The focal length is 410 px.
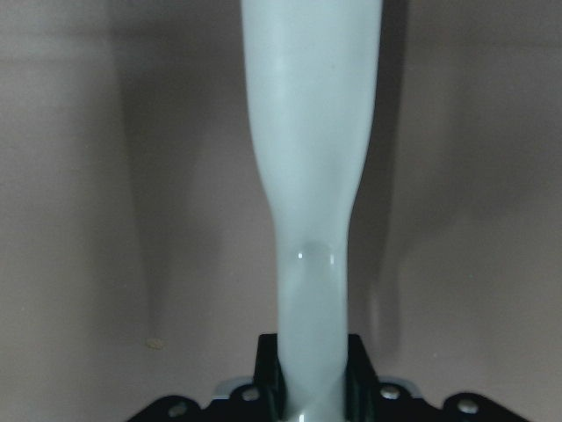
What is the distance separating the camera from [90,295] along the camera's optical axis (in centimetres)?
21.1

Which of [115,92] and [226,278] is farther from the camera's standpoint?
[226,278]

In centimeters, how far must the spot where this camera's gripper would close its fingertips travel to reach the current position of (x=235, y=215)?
7.4

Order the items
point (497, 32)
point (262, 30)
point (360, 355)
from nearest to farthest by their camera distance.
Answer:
point (262, 30)
point (360, 355)
point (497, 32)

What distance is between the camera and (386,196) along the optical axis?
0.619 ft

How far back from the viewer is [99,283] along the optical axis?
0.21 meters

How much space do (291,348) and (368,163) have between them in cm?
9.1

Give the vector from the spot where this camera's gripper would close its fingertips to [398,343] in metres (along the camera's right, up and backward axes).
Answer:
(0.049, -0.013, -0.059)

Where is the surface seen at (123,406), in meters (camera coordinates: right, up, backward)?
(-0.094, -0.114, -0.238)

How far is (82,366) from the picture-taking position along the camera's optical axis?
228 millimetres

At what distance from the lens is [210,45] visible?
0.17 meters

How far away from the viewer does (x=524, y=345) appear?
0.716 feet

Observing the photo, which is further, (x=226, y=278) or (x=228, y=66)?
(x=226, y=278)

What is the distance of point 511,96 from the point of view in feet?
0.56

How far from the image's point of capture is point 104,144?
18.2 centimetres

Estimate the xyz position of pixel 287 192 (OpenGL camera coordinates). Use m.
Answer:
(0.001, 0.006, -0.129)

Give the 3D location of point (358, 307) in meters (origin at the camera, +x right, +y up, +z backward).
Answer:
(0.039, -0.049, -0.211)

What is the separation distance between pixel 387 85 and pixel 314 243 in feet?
0.27

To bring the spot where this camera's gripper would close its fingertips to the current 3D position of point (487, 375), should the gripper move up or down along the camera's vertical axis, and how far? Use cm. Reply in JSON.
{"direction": "down", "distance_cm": 3.3}

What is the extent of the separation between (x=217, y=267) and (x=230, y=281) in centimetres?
1.0

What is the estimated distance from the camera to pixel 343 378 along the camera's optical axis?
13.4 centimetres

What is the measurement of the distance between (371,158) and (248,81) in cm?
7.6

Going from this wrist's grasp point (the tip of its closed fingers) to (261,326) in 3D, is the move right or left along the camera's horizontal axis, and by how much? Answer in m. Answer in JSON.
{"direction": "left", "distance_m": 0.024}

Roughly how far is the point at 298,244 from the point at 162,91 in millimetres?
93

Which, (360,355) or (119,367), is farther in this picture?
(119,367)

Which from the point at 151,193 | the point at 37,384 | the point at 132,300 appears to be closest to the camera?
the point at 151,193

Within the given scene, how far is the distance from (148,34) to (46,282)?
13.4 centimetres
